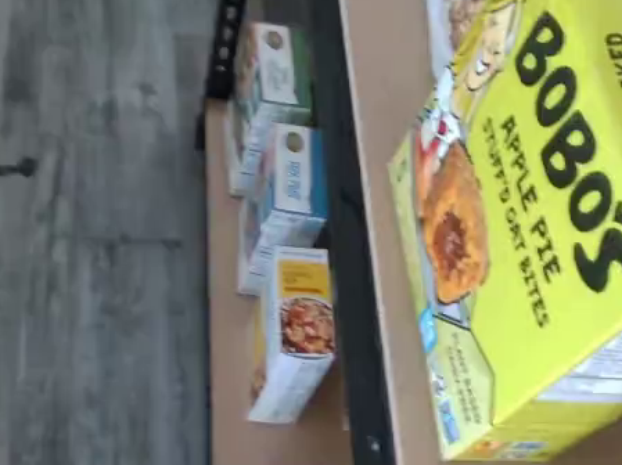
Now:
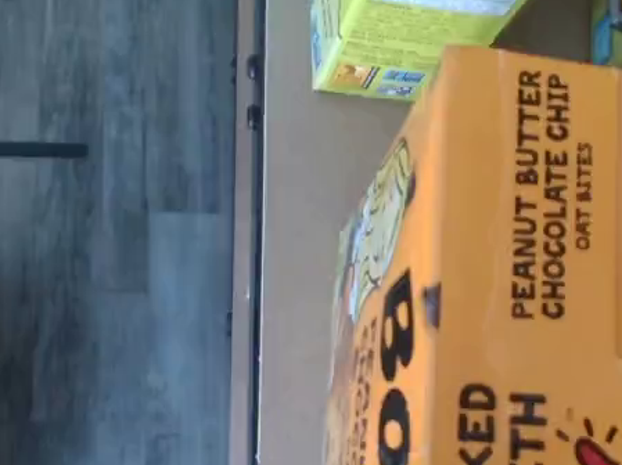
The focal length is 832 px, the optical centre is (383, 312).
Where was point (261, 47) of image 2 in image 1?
[384, 424]
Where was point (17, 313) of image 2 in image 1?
out of view
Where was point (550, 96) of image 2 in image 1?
out of view
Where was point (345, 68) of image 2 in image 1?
[482, 444]
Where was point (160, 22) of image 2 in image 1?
[131, 358]
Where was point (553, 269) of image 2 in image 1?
out of view
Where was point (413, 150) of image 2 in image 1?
out of view
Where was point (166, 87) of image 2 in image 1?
[138, 418]
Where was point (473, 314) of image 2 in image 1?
out of view
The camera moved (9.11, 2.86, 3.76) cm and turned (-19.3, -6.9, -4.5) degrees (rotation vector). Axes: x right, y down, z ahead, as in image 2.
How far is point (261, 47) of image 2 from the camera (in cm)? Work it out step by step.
Match in image 1: (384, 424)
Lens distortion: small
Corrected for the turn = (384, 424) rotated by (19.3, 6.9, 4.5) degrees = (488, 144)
Parallax in x = 488 - 261 = 227 px
Pixels from centre = 488 - 383 = 105 px
Depth = (focal length * move right - pixels from centre * move ahead) / parallax = (832 * 9.11 - 105 * 3.76) / 227 = (7579.52 - 394.8) / 227 = 7184.72 / 227 = 31.7 cm
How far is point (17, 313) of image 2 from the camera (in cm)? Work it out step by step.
Match in image 1: out of view, so can't triangulate
Depth ~ 95.8 cm
